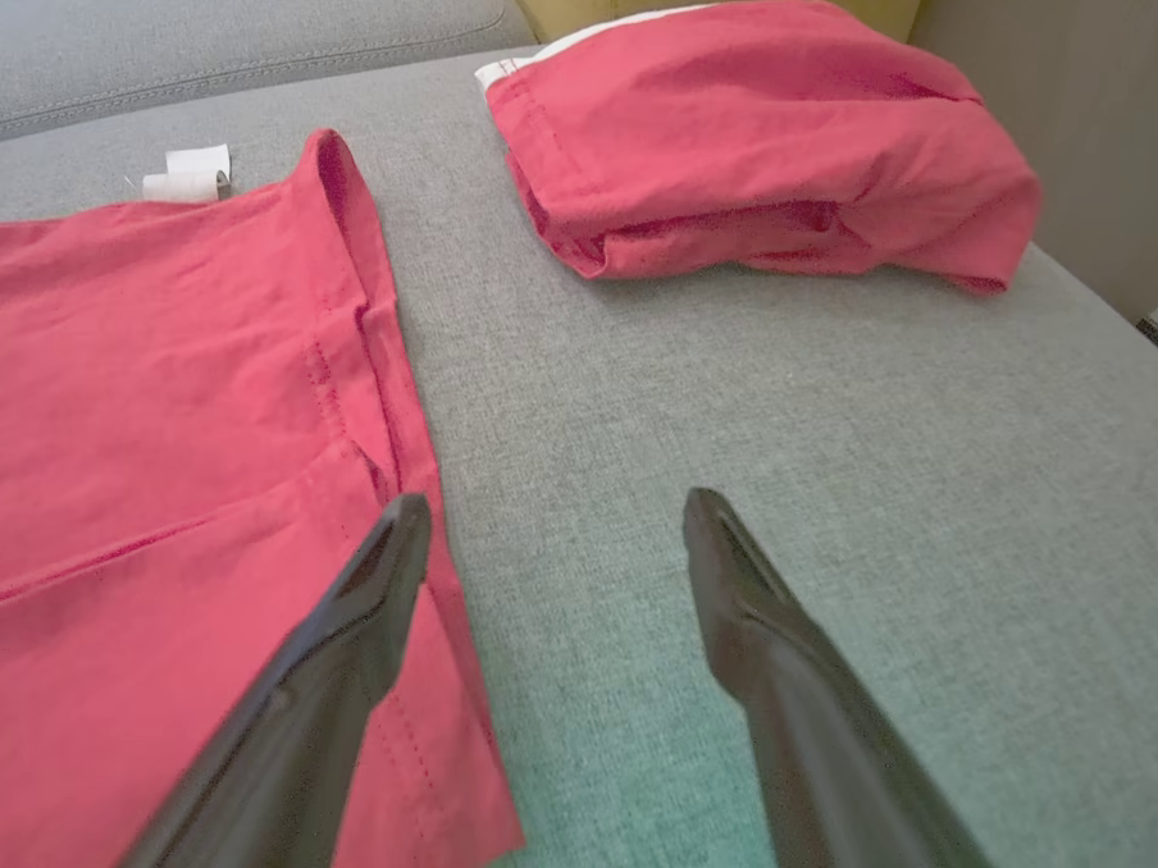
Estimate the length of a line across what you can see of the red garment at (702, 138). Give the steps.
Actual span ≈ 16.9 cm
Endpoints: (501, 131), (1017, 151)
Apparent span = sqrt((1017 - 501)^2 + (151 - 131)^2) = 516 px
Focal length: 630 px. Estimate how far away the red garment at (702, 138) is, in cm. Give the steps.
Depth = focal length * actual span / apparent span = 630 * 16.9 / 516 = 20.6 cm
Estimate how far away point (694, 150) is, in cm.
19.9
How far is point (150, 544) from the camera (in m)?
0.15
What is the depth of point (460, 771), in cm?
11.3
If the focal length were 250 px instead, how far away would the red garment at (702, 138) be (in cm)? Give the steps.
Depth = focal length * actual span / apparent span = 250 * 16.9 / 516 = 8.2 cm
